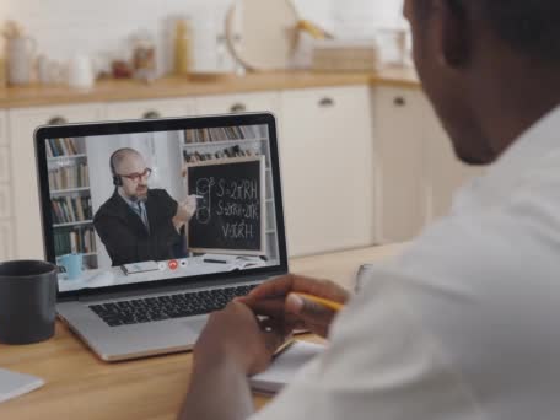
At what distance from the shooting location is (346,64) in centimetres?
460

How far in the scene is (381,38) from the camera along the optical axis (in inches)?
204

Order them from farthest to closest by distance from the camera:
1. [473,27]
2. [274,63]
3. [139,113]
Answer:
[274,63], [139,113], [473,27]

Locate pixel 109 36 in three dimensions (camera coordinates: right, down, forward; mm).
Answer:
(-712, -727, 4562)

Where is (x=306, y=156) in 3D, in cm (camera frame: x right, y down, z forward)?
(11, -22, 443)

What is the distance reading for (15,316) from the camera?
56.5 inches

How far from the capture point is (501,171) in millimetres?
785

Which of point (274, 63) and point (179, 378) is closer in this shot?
point (179, 378)

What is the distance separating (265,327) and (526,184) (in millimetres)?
678

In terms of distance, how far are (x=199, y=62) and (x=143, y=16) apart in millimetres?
311

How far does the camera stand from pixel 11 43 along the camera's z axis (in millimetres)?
4208

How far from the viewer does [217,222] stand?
5.45ft

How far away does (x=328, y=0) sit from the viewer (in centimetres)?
509

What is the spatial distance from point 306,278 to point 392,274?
70cm

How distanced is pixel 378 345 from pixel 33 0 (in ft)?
12.9

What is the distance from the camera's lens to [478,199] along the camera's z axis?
762mm

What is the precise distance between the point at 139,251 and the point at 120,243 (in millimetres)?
31

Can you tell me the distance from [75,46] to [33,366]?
330 centimetres

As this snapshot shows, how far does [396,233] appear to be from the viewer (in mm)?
4592

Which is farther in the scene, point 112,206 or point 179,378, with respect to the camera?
point 112,206

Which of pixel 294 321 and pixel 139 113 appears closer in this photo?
pixel 294 321

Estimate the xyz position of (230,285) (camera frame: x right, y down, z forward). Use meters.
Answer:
(-0.08, 0.12, 1.68)

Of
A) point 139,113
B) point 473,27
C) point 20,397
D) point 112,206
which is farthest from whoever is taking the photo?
point 139,113
